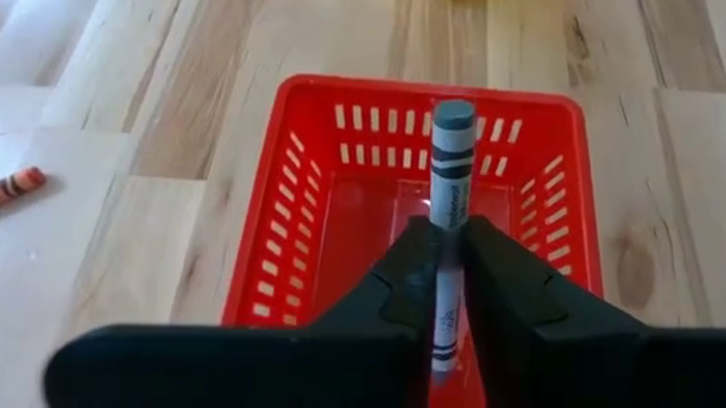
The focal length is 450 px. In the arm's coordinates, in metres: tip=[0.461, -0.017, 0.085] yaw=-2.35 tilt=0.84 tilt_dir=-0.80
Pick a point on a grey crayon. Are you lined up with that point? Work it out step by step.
Grey crayon: pixel (448, 171)
Going straight down, the gripper lands at: (452, 239)
Offset right in the picture: about -0.002 m
Offset up in the picture: about 0.006 m
Picture right, in the arm's axes = (cos(yaw), sin(yaw)) = (cos(-2.35), sin(-2.35)) = (-0.703, -0.711)
Picture up, in the arm's axes = (-sin(yaw), cos(yaw)) = (0.711, -0.703)
Move = offset right * picture right + offset up * picture up = -0.002 * (-0.703, -0.711) + 0.006 * (0.711, -0.703) = (0.006, -0.003) m
Goal = tip + move = (0.461, -0.017) + (0.006, -0.003) = (0.467, -0.020) m
Distance to move = sqrt(0.006^2 + (-0.003)^2) = 0.007 m
Lined up (within 0.02 m)? 0.007 < 0.02, so yes
